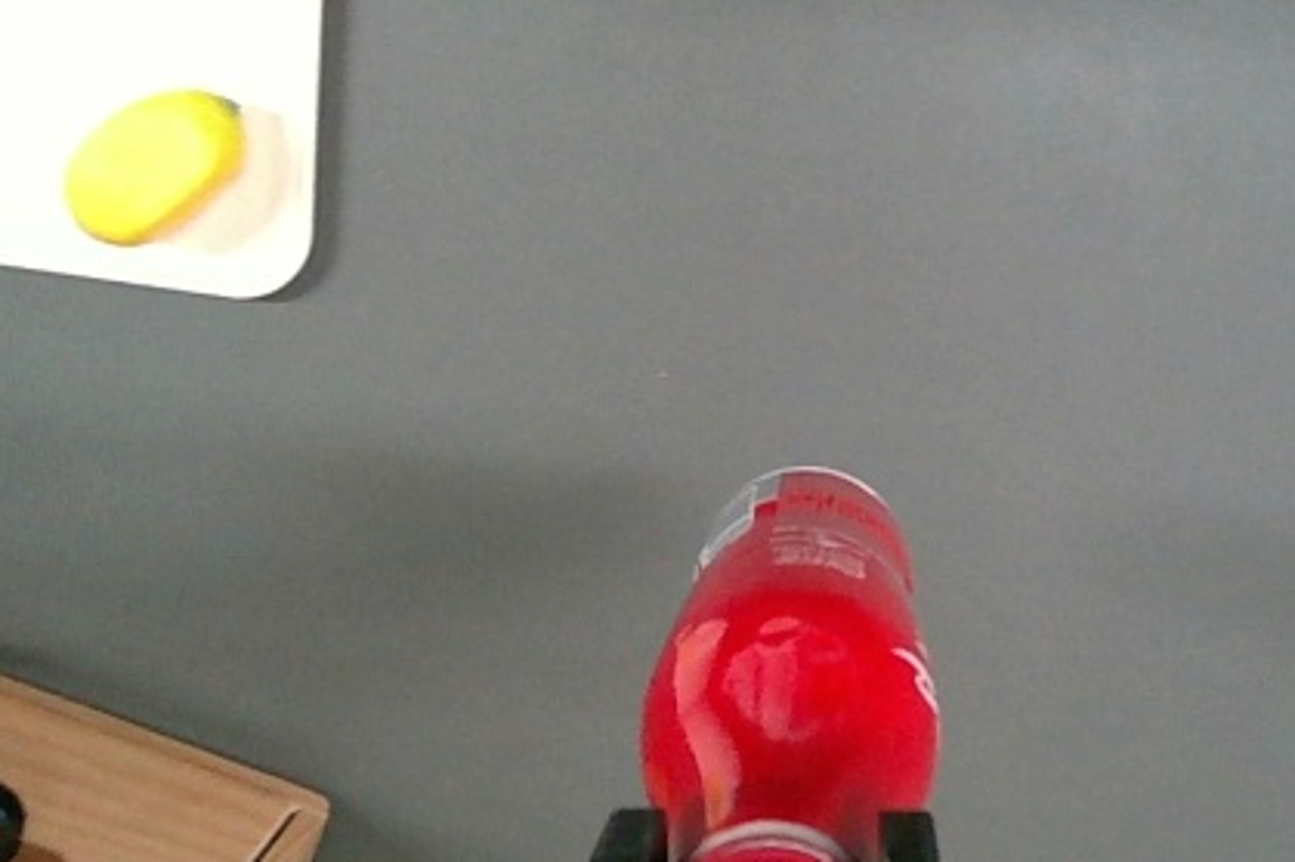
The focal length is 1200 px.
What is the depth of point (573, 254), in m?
0.57
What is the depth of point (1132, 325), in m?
0.59
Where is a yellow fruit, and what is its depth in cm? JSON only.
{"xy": [152, 165], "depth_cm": 50.4}
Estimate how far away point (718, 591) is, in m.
0.21
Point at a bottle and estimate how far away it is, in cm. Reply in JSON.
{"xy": [792, 715], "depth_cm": 17.7}
